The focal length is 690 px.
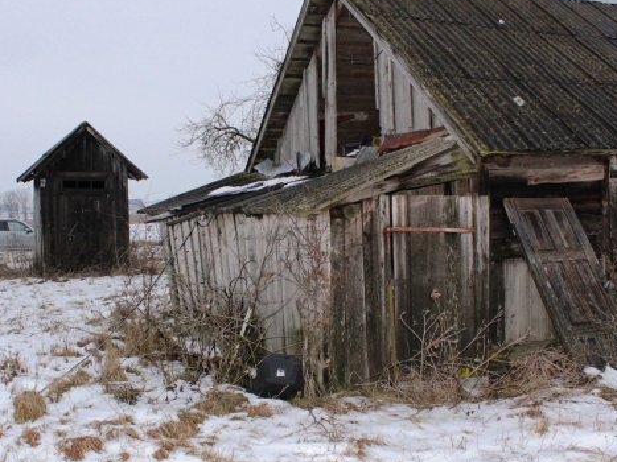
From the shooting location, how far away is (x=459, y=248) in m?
7.21

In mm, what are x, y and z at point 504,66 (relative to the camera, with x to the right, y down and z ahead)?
(2393, -2010, 8612)

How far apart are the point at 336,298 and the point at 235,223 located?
82.5 inches

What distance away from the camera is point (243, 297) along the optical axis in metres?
7.41

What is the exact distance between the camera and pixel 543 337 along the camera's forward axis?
7.72 meters

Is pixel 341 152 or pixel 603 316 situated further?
pixel 341 152

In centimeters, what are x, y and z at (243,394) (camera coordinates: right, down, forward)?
(-63, 160, 673)

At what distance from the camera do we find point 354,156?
9.51 meters

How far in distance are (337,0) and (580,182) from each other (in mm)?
4304

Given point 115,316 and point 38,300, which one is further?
point 38,300

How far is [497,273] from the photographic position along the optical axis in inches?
289

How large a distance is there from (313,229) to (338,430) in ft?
6.80

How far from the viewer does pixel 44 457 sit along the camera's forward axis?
5150mm

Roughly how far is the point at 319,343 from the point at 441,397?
126cm

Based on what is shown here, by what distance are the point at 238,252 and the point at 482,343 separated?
9.97 feet

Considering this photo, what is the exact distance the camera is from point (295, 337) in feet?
24.3

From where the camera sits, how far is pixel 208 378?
7300 millimetres

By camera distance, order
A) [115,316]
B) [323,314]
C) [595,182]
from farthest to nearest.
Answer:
1. [115,316]
2. [595,182]
3. [323,314]

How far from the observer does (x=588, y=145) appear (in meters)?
7.18

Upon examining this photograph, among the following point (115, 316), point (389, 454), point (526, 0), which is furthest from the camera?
point (526, 0)

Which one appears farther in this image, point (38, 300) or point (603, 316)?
point (38, 300)

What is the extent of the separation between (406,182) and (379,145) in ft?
5.73

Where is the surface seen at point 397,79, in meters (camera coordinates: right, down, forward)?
(1.12, -1.90, 8.85)
